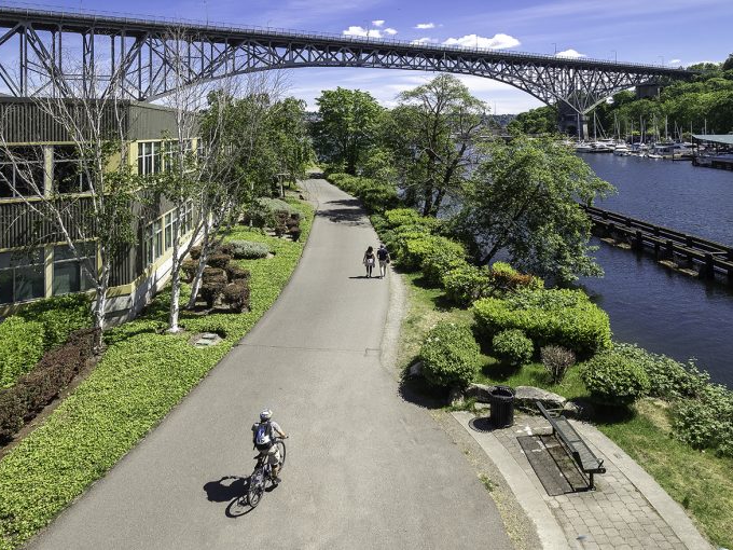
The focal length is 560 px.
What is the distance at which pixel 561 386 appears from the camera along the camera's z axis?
15154 mm

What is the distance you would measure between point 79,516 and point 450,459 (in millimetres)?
7086

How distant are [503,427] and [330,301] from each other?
452 inches

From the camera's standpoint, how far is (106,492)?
10.6 meters

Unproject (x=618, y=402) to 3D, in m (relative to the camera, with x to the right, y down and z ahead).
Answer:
(5.93, 3.01, 13.18)

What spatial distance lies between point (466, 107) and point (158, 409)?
31.2 meters

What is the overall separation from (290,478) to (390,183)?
112ft

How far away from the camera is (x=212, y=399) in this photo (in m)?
14.5

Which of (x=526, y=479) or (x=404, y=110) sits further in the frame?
(x=404, y=110)

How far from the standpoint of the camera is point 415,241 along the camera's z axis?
30.0 metres

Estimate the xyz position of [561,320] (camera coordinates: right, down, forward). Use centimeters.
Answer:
(595, 140, 1710)

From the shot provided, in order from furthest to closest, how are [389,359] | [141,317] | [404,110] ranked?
[404,110] > [141,317] > [389,359]

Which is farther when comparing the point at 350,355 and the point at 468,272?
the point at 468,272

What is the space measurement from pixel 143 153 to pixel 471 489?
58.2 feet

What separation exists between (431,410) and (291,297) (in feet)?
36.5

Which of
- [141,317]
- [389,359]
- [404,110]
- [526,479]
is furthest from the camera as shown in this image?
[404,110]

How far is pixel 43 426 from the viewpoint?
12.9 metres

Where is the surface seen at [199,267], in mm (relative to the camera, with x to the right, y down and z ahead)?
(-6337, -269, 21325)

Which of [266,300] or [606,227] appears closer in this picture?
[266,300]

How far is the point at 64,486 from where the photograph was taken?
10.5 m

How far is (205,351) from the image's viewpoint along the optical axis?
17.3 m

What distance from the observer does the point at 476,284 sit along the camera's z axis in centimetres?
2263

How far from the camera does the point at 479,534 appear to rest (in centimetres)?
947
